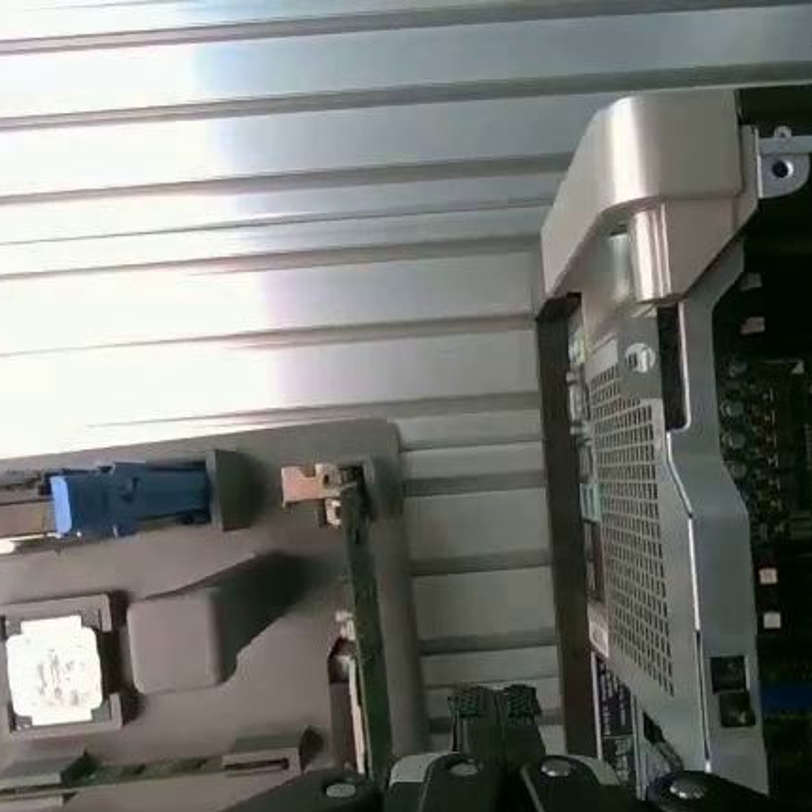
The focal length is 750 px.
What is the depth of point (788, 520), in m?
0.355
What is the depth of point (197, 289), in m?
0.371
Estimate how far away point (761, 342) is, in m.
0.354
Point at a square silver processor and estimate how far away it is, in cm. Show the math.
Position in the image: (55, 665)
Opposite edges: (50, 618), (59, 723)
Size in the image = sqrt((59 - 50)^2 + (723 - 618)^2) = 105 px
Physical size: about 5.0 cm
Distance from the camera = focal length * physical size / size in the image = 750 * 5.0 / 105 = 35.7 cm
